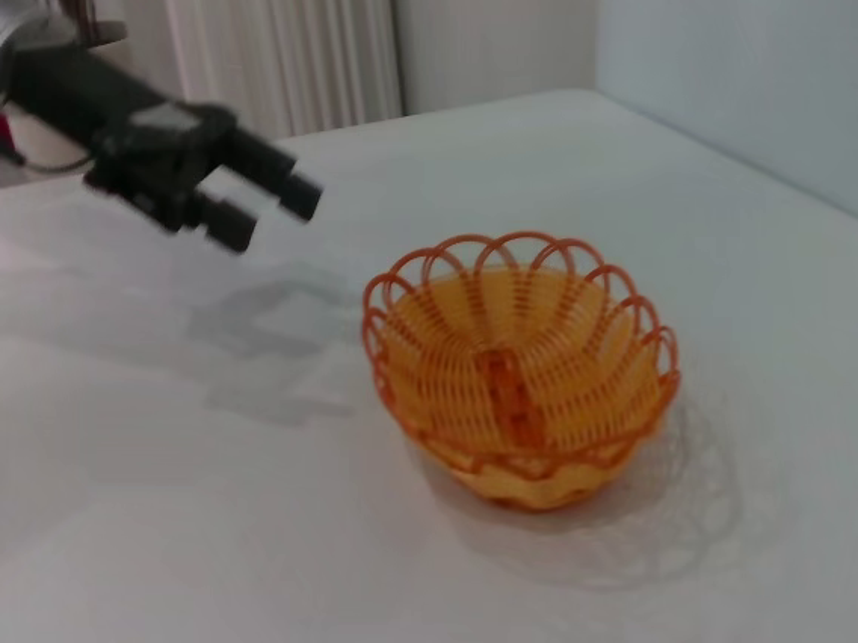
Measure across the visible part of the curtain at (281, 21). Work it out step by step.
True size ≈ 39.1 cm
Endpoints: (171, 32), (390, 12)
Size in the image = sqrt((390 - 171)^2 + (32 - 12)^2) = 220 px
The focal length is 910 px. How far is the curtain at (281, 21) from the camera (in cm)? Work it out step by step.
Distance from the camera = focal length * true size / size in the image = 910 * 39.1 / 220 = 161.7 cm
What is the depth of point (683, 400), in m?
0.406
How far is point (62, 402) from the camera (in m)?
0.432
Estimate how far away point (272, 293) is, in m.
0.516
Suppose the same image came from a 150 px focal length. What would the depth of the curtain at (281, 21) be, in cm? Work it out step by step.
Distance from the camera = focal length * true size / size in the image = 150 * 39.1 / 220 = 26.7 cm
